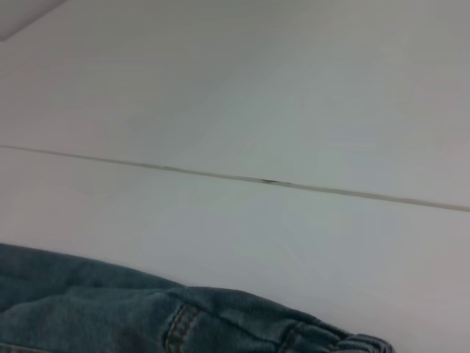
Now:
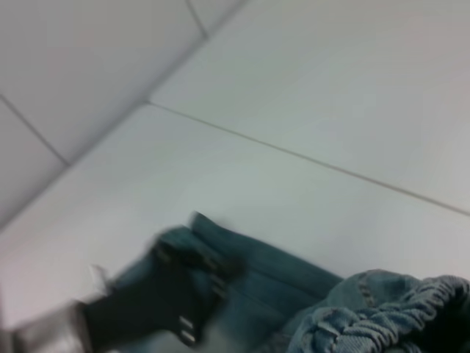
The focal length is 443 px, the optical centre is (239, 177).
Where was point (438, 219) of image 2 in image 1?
[176, 184]
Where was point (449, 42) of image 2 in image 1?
[200, 46]
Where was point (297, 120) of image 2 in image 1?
[49, 121]
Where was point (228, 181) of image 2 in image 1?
out of view
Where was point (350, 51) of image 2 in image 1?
[112, 59]
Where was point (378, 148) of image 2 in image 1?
[127, 134]
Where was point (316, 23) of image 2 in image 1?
[83, 42]
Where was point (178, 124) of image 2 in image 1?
out of view
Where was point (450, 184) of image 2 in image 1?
[190, 153]
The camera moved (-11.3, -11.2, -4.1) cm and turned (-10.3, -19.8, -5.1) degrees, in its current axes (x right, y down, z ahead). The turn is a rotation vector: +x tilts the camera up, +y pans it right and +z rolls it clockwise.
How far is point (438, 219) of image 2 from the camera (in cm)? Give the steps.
Same point in image 1: (176, 184)
Lens distortion: small
Without the rotation = (176, 184) rotated by (10.3, 19.8, 5.1) degrees = (335, 104)
Disparity in y = 104 - 219 = -115 px
Pixels from centre = 104 - 177 = -73 px
Depth = (focal length × move down - pixels from centre × move ahead) / disparity = (443 × (-11.2) - (-73) × (-4.1)) / (-115) = (-4961.6 - 299.3) / (-115) = -5260.9 / (-115) = 45.7 cm
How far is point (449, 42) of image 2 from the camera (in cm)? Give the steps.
Same point in image 1: (200, 46)
Lens distortion: small
Without the rotation = (200, 46) rotated by (10.3, 19.8, 5.1) degrees = (376, -50)
Disparity in y = -50 - 42 = -92 px
Pixels from centre = -50 - 177 = -227 px
Depth = (focal length × move down - pixels from centre × move ahead) / disparity = (443 × (-11.2) - (-227) × (-4.1)) / (-92) = (-4961.6 - 930.7) / (-92) = -5892.3 / (-92) = 64.0 cm
